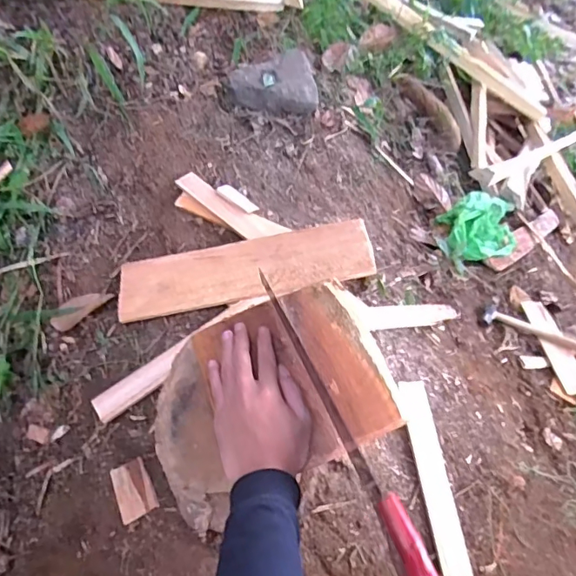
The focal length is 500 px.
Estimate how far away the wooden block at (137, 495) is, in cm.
65.0
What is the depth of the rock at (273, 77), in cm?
96.0
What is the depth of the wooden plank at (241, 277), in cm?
78.4
